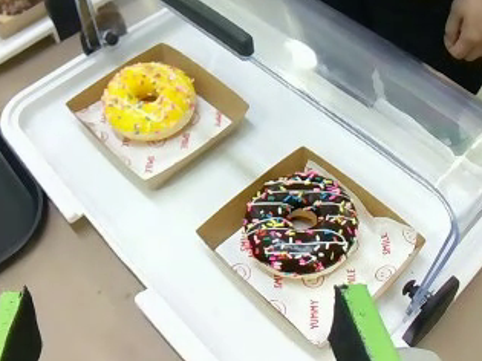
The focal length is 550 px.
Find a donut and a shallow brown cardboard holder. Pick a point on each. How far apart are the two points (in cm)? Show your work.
Donut: at (308, 198), depth ≈ 44.7 cm
Shallow brown cardboard holder: at (210, 89), depth ≈ 56.1 cm
Offset in the image plane ≈ 12.6 cm
Depth offset = 56.1 - 44.7 = 11.4 cm
Straight-line distance = sqrt(offset in the image plane^2 + depth offset^2) = sqrt(12.6^2 + 11.4^2) = 17.0 cm
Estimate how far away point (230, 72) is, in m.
0.599
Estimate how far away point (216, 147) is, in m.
0.536
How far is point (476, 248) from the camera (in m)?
0.422
